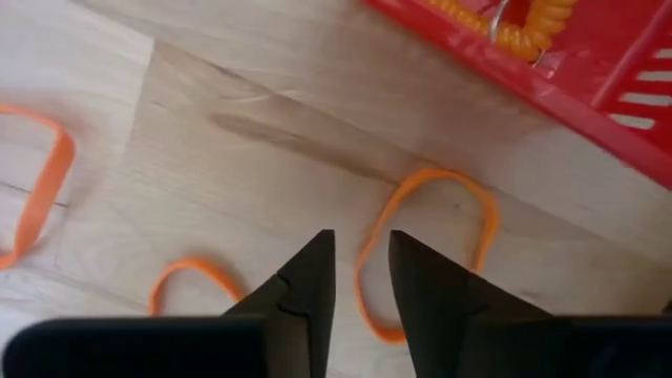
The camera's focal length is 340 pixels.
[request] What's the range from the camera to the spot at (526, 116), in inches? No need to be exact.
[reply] Somewhere near 4 inches.
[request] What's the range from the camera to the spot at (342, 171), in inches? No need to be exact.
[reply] Somewhere near 5 inches.
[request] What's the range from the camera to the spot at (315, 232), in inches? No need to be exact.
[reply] Somewhere near 5 inches.
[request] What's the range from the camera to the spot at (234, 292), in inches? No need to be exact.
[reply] Somewhere near 5 inches.
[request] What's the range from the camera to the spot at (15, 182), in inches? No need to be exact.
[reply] Somewhere near 5 inches.
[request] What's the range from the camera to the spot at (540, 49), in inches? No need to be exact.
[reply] Somewhere near 4 inches.
